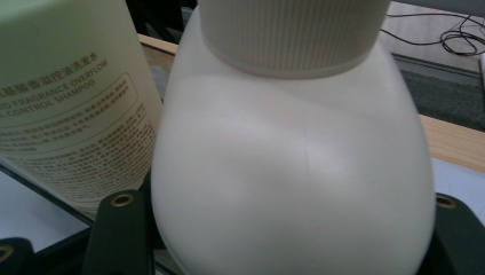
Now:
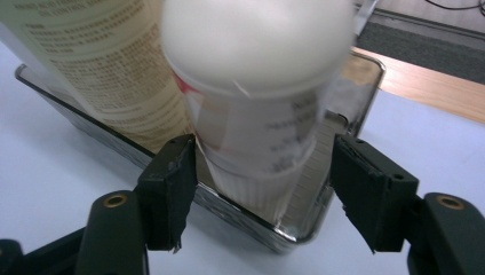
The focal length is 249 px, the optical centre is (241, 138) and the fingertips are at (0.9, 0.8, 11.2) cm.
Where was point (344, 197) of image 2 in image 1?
out of view
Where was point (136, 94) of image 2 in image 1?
[118, 181]
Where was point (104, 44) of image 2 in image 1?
[77, 138]
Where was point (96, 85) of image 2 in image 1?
[67, 179]
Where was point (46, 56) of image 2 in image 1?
[4, 155]
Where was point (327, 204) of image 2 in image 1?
out of view
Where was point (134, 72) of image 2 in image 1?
[115, 161]
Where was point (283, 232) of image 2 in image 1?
out of view
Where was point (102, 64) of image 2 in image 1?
[75, 159]
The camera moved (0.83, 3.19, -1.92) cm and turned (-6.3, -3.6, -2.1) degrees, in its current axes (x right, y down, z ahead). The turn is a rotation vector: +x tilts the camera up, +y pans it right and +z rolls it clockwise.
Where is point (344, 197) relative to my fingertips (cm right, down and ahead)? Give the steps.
Same point in image 1: out of view, so can't triangulate
Depth by eye ≈ 9.1 cm
Right of the camera = (x - centre x) * depth / focal length = (344 - 241) * 9.1 / 249 = 3.8 cm
Down from the camera = (y - centre y) * depth / focal length = (197 - 138) * 9.1 / 249 = 2.2 cm
From the fingertips = (right, down, depth) - fingertips = (3.8, 2.2, 9.1) - (0.9, 0.8, 11.2) = (2.9, 1.4, -2.1) cm
Would the fingertips close on that exact spot? maybe
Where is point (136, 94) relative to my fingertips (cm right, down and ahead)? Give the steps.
Same point in image 1: (118, 181)
Lens distortion: small
Corrected for the turn = (118, 181) rotated by (6.3, 3.6, 2.1) degrees = (137, 148)
Shift in y = 148 - 94 = 54 px
Pixels from centre = 148 - 138 = 10 px
Depth = (focal length * move down - pixels from centre * move ahead) / shift = (249 * 3.19 - 10 * (-1.92)) / 54 = (794.31 - (-19.2)) / 54 = 813.51 / 54 = 15.1 cm
Right of the camera = (x - centre x) * depth / focal length = (136 - 241) * 15.1 / 249 = -6.4 cm
Down from the camera = (y - centre y) * depth / focal length = (94 - 138) * 15.1 / 249 = -2.7 cm
From the fingertips = (right, down, depth) - fingertips = (-6.4, -2.7, 15.1) - (0.9, 0.8, 11.2) = (-7.3, -3.5, 3.9) cm
Would the fingertips close on that exact spot? no
